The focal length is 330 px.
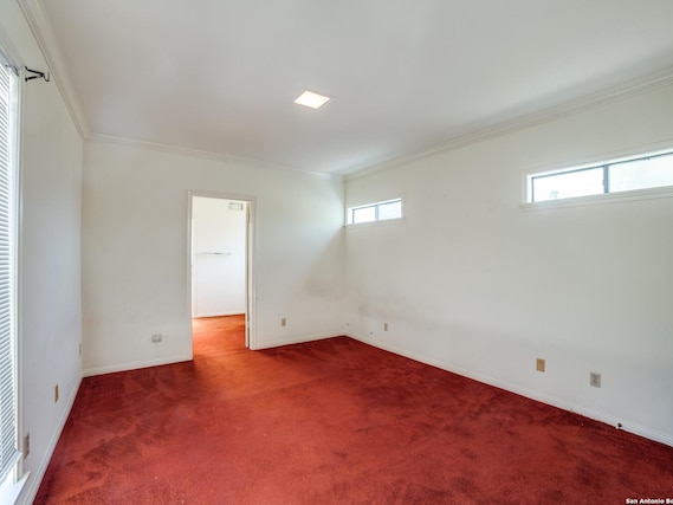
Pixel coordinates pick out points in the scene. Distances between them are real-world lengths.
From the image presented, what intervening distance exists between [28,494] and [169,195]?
297 centimetres

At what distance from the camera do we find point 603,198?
2466 millimetres

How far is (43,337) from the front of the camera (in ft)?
6.74

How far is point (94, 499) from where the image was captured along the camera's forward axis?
71.6 inches

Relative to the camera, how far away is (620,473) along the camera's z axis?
192 cm

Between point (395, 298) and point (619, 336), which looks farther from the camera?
point (395, 298)

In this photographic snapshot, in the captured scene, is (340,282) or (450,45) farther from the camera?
(340,282)

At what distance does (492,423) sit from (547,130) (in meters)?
2.49

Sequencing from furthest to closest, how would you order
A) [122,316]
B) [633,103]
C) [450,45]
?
[122,316] → [633,103] → [450,45]

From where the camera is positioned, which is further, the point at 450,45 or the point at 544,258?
the point at 544,258

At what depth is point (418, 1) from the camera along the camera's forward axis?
1.65 meters

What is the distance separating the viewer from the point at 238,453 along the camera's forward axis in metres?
2.20

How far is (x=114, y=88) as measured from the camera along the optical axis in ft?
8.40

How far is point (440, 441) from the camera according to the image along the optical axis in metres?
2.29

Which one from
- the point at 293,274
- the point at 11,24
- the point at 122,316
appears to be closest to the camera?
the point at 11,24

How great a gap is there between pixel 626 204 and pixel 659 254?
0.42 metres

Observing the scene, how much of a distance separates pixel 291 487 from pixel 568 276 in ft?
8.47

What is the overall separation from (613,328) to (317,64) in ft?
9.49

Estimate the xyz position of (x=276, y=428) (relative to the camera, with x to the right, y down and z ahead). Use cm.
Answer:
(-45, 132, 250)

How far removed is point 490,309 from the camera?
324 cm

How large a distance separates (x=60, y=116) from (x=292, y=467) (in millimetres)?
2903

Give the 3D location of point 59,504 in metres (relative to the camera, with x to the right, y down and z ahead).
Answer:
(-1.44, 1.31, 1.78)

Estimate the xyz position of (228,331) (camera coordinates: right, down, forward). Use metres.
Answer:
(-1.77, 1.31, 5.55)
